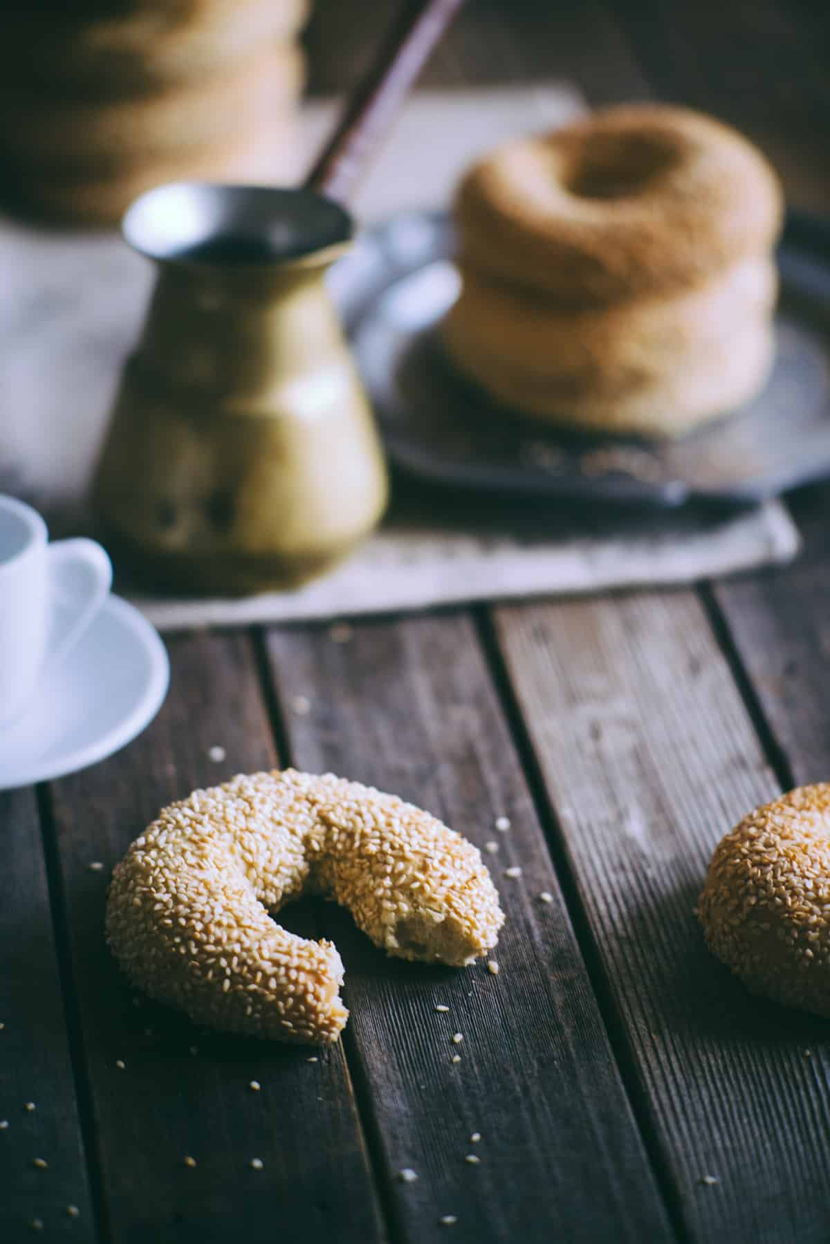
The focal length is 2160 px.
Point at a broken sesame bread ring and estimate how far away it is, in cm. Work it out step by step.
Position in the image: (268, 866)
Edges: (107, 926), (488, 874)
Span in pixels = sqrt((488 - 107)**2 + (926 - 874)**2) = 385 px
Actual span ~ 9.5 cm
Distance = focal length * actual span / span in pixels = 2160 * 9.5 / 385 = 53.3 cm
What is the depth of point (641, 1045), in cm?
52.4
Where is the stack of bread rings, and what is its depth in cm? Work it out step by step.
Position in the image: (619, 271)
Edges: (457, 363), (775, 182)
Span in pixels = sqrt((775 - 457)**2 + (363 - 182)**2) = 366 px
Actual span ~ 11.8 cm
Distance = focal length * actual span / span in pixels = 2160 * 11.8 / 366 = 69.6 cm
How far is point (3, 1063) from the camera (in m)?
0.514
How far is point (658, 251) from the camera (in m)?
0.674
